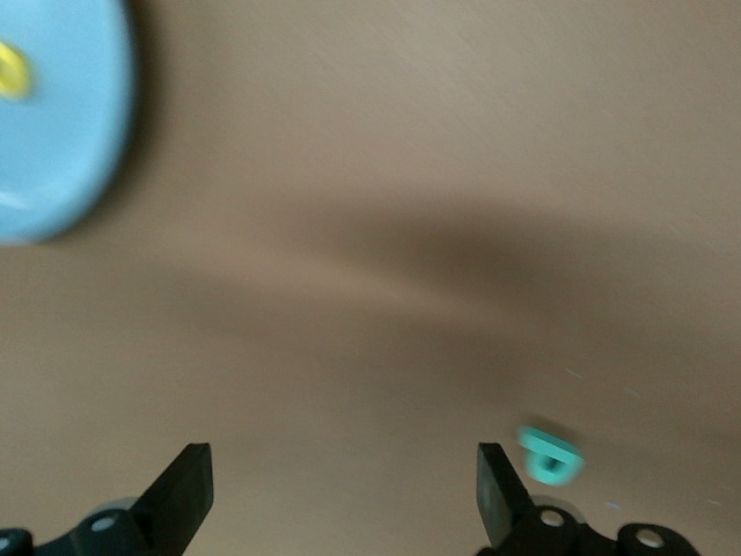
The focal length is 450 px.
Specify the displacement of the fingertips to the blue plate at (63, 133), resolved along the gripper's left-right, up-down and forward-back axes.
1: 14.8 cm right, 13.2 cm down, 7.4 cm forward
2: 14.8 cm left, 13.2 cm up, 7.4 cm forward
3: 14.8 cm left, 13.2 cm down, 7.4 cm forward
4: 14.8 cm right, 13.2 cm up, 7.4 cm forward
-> 2
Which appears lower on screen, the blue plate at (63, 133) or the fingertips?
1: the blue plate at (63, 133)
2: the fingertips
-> 2
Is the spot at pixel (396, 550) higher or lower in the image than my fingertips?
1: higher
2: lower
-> 2
